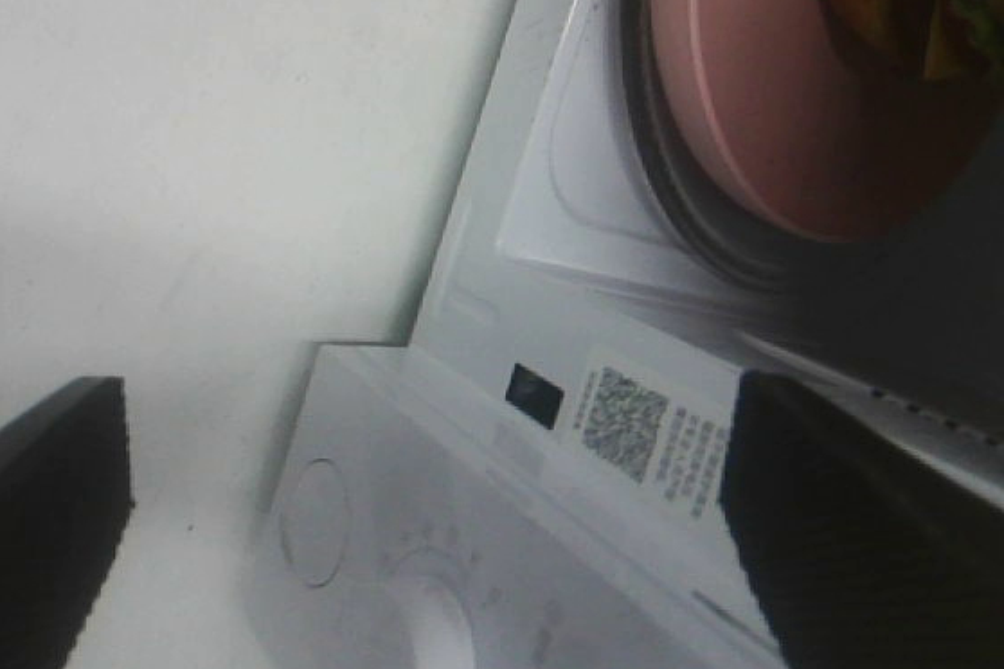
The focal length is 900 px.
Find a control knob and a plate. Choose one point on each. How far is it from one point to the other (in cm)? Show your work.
Control knob: at (438, 632), depth ≈ 21.4 cm
Plate: at (754, 29), depth ≈ 30.7 cm
Difference in the image plane ≈ 19.4 cm
Depth difference = 30.7 - 21.4 = 9.3 cm
Straight-line distance = sqrt(difference in the image plane^2 + depth difference^2) = sqrt(19.4^2 + 9.3^2) = 21.5 cm
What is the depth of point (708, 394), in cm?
17.7
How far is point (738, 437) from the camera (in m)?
0.118
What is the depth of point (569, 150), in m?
0.294
